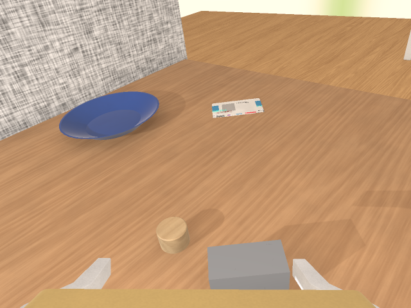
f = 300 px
What is the depth value of the card at 237,108?
around 52.2 cm
How far is the cylinder at 173,235 from where the picture was taken?
around 28.4 cm
Which of these two is further from the camera: the block at 249,266, the plate at 109,115?
the plate
What depth does the camera see the surface at 363,133 at?
around 41.6 cm
From the camera, how far is the surface at 227,120?
around 49.3 cm
From this vantage point, how far off is the surface at 252,115?
around 49.5 cm
